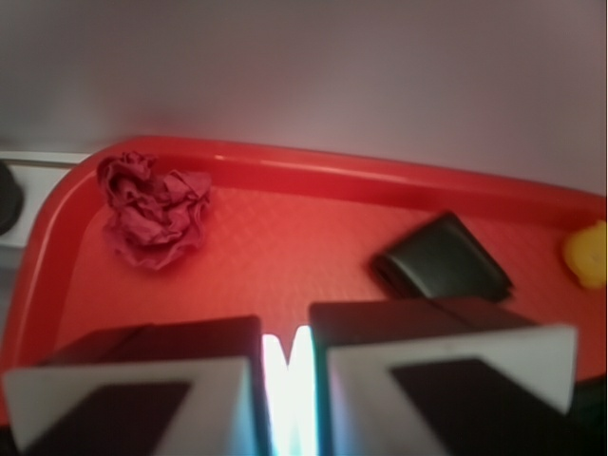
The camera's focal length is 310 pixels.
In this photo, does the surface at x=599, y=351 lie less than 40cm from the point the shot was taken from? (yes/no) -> yes
